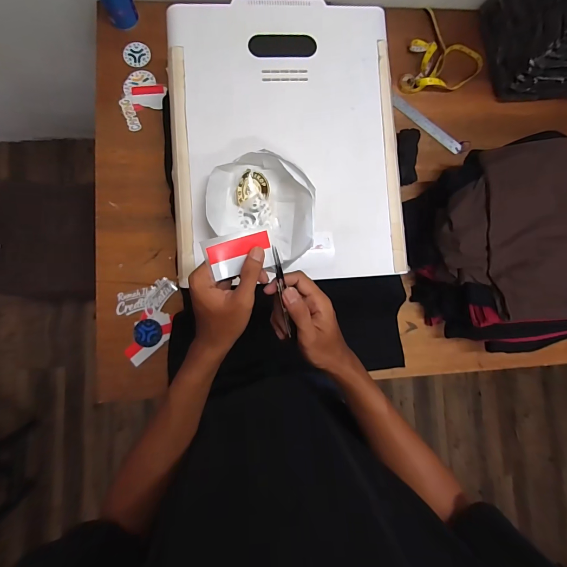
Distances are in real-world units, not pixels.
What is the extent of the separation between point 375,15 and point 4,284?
1137mm

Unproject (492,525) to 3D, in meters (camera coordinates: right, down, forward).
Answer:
(0.200, 0.230, 0.340)

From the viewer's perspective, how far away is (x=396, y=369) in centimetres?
75.5

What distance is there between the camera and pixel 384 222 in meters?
0.57

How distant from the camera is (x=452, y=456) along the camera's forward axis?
1608 mm

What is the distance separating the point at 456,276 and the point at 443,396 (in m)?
1.20

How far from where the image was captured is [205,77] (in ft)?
1.71

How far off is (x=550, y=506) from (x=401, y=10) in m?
2.23

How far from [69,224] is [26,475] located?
1.08 m

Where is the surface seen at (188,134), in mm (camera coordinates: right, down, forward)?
(-163, -258, 521)

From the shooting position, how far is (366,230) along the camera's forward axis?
0.57 m

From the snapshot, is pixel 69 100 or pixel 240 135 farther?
pixel 69 100

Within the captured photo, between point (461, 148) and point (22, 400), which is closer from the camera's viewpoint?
point (461, 148)

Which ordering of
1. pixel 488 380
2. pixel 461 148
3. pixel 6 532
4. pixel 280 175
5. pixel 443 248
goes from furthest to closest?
pixel 488 380, pixel 6 532, pixel 461 148, pixel 443 248, pixel 280 175

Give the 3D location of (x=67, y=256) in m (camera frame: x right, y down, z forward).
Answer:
(-0.681, -0.090, 0.970)

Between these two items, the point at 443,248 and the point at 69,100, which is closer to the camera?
the point at 443,248

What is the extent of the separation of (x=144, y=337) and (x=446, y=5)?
109.1cm

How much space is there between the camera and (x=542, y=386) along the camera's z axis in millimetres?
1680

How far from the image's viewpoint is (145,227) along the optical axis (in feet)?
2.21

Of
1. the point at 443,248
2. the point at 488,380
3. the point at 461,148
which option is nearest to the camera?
the point at 443,248

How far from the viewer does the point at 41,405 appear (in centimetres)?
138.7

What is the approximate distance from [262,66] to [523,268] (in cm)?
61.5

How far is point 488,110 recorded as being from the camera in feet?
2.55
